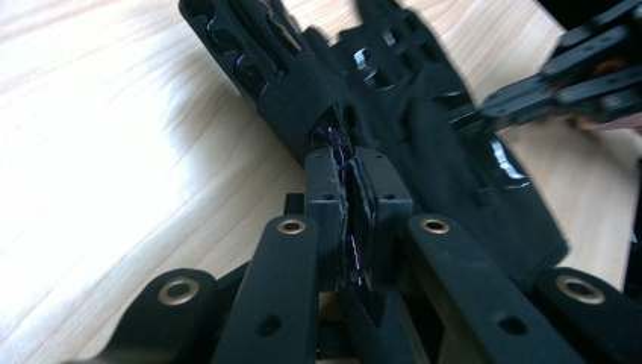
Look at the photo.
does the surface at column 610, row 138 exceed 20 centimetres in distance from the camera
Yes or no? yes
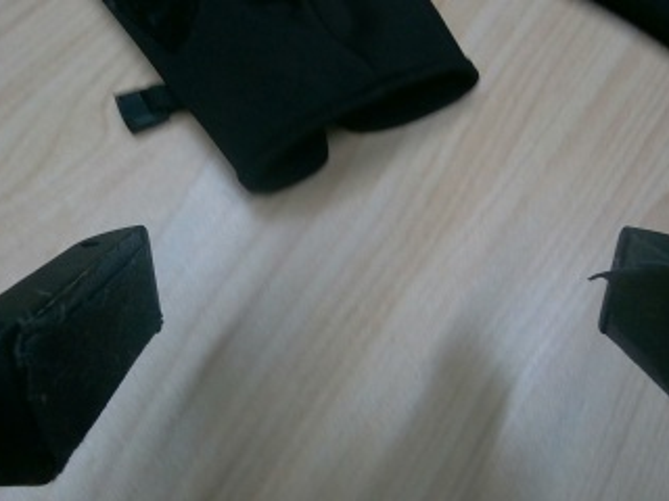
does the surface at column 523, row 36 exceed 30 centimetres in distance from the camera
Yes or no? no
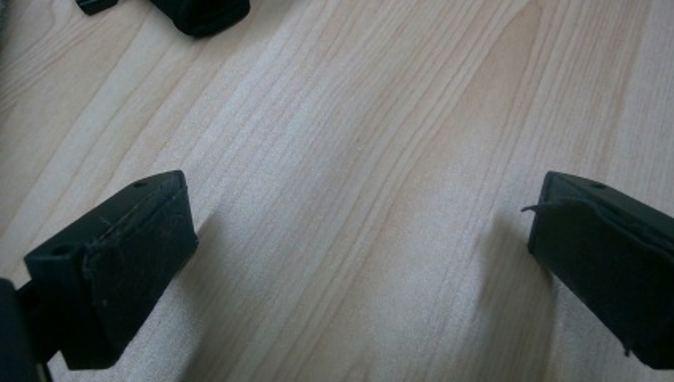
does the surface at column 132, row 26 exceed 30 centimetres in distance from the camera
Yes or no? no
